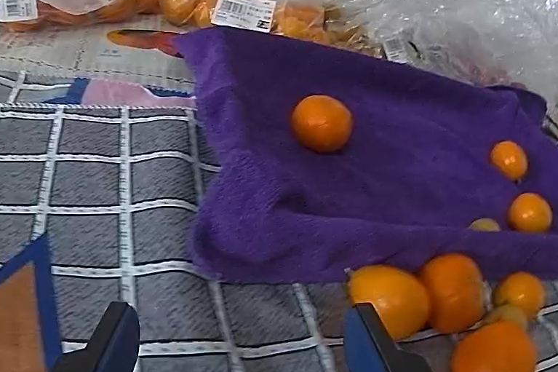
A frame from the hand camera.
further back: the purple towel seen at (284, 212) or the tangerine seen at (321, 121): The tangerine
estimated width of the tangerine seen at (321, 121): 40 mm
